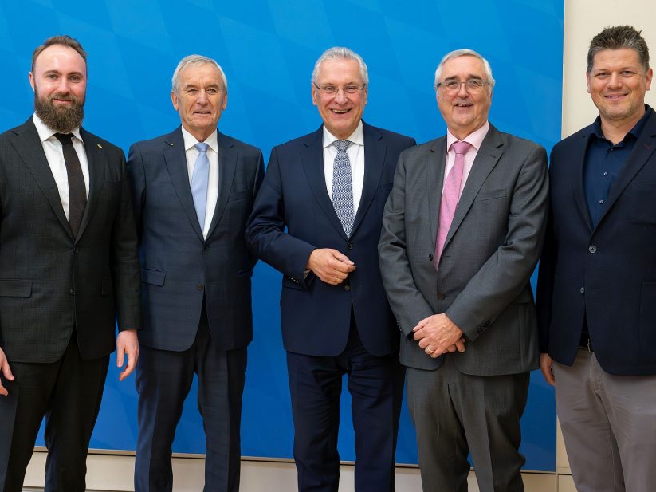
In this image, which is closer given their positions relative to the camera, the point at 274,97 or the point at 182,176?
the point at 182,176

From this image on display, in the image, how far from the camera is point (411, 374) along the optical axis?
2407 millimetres

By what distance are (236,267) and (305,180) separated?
47cm

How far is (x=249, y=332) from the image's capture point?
2826 mm

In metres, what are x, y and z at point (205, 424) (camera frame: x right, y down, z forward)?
(-0.51, 0.75, 2.84)

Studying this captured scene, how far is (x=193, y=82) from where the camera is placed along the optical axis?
274 centimetres

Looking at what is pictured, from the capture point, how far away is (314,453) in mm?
2617

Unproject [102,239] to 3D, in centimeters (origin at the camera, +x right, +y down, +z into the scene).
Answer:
(-83, -2, 251)

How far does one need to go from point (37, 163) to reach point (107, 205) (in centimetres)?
28

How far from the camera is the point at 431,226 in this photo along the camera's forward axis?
2.34 meters

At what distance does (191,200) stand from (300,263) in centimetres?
55

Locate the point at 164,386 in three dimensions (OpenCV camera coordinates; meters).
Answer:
(-0.65, 0.56, 2.71)

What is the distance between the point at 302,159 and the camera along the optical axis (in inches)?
104

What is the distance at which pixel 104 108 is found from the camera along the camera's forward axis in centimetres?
357

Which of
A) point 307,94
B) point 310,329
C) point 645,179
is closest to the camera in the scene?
point 645,179

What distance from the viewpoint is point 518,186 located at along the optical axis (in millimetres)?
2291

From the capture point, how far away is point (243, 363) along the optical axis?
287cm

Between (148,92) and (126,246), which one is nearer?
(126,246)

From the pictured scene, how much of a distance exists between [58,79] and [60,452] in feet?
4.52

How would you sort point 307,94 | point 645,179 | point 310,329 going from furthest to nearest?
1. point 307,94
2. point 310,329
3. point 645,179

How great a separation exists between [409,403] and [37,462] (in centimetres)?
234

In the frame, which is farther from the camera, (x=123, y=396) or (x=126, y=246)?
(x=123, y=396)

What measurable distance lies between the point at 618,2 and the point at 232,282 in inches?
88.2
